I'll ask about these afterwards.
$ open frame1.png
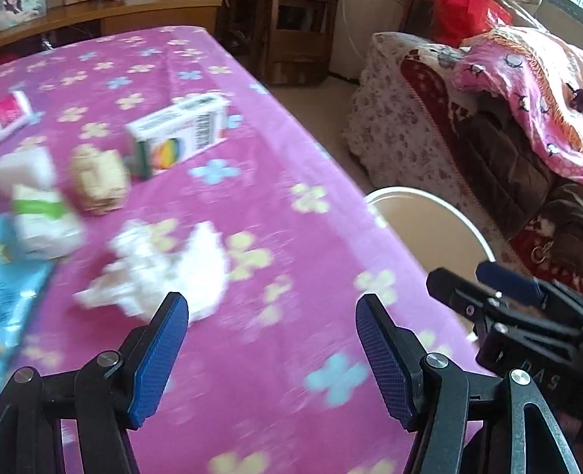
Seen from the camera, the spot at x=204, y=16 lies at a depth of 1.112 m.
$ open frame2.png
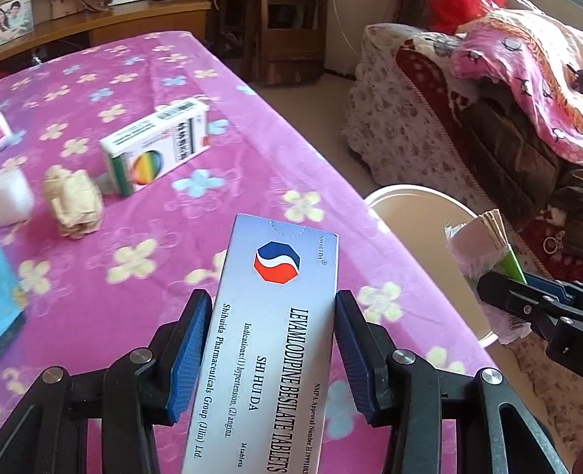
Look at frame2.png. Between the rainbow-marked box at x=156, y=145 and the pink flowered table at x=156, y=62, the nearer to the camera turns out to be the rainbow-marked box.
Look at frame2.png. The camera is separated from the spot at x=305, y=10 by 1.242 m.
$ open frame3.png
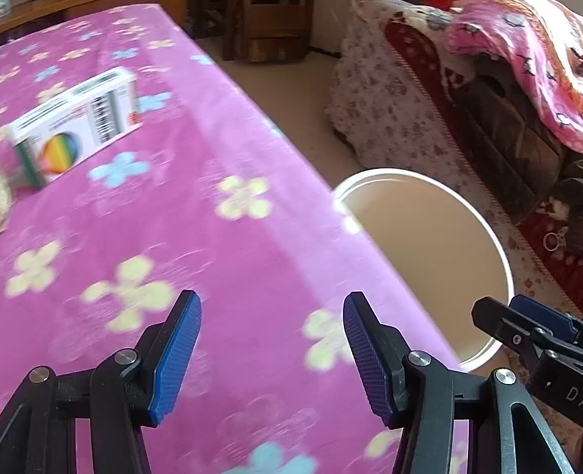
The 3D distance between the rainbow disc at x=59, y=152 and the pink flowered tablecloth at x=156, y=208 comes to 0.090 m.
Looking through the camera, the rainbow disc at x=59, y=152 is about 0.170 m away.
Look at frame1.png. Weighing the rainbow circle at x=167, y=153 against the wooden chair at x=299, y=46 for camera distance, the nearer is the rainbow circle.
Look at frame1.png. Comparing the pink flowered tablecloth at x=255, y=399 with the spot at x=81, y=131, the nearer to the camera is the pink flowered tablecloth at x=255, y=399.
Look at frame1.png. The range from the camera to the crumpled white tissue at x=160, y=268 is 0.182 m.
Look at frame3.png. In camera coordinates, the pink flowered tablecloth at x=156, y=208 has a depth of 0.184 m.
